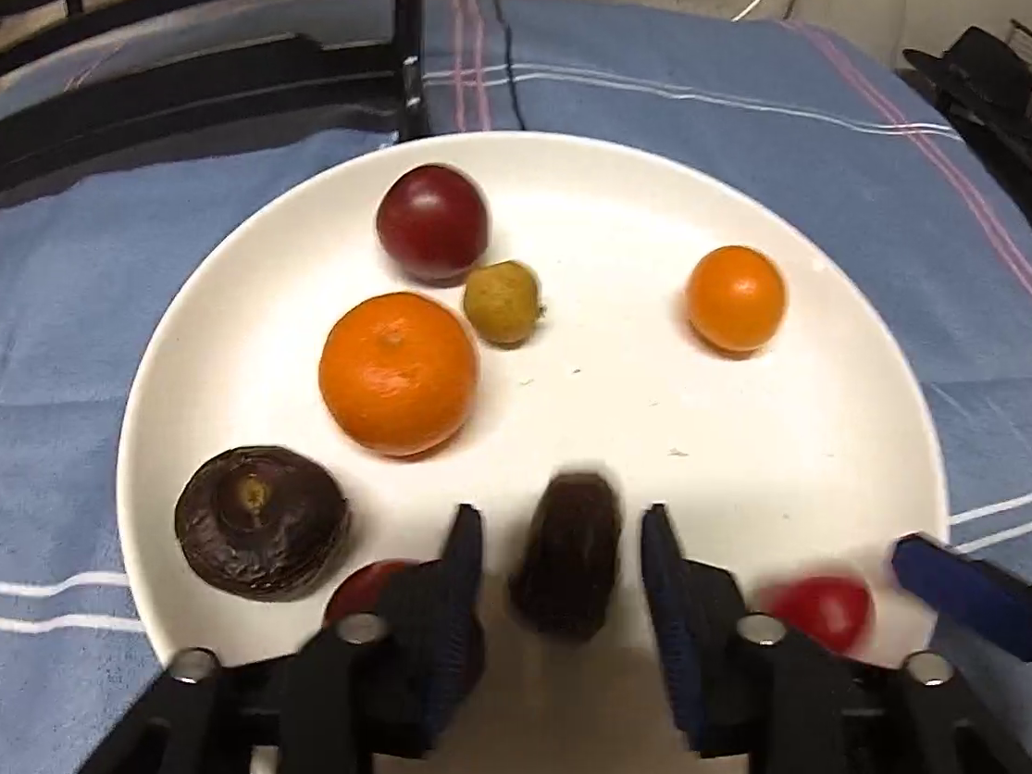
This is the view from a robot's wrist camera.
Input: Let's figure out how wide the large orange at (400, 368) is.
Output: 4.3 cm
Input: i need the depth for the large orange at (400, 368)
Output: 14.4 cm
Input: For the plate and the red tomato at (826, 606), whose distance to the camera is larger?
Output: The plate
